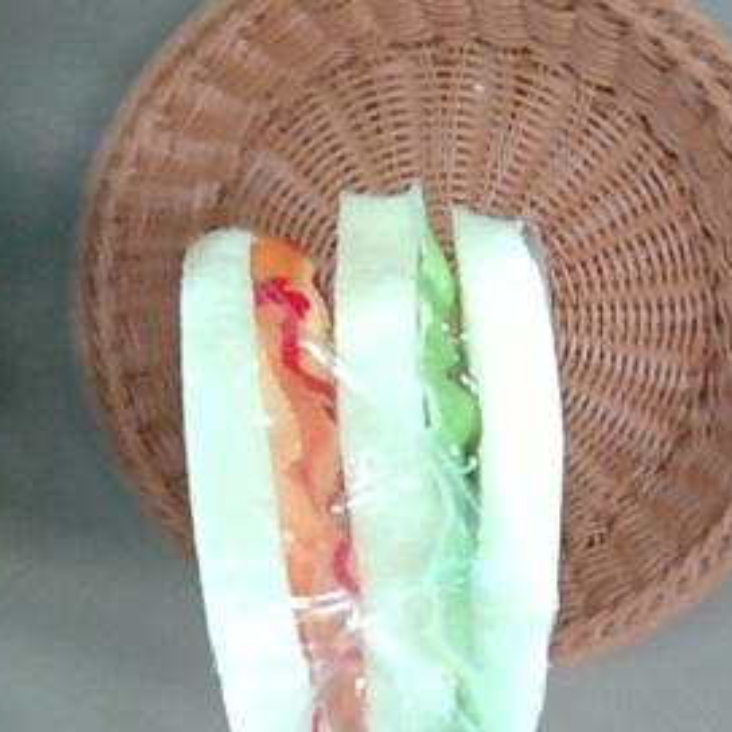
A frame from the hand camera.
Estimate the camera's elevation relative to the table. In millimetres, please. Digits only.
449
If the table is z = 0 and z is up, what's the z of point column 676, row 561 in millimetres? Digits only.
53
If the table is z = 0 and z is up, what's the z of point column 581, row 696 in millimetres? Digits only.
0
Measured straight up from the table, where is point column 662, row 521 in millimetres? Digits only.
32
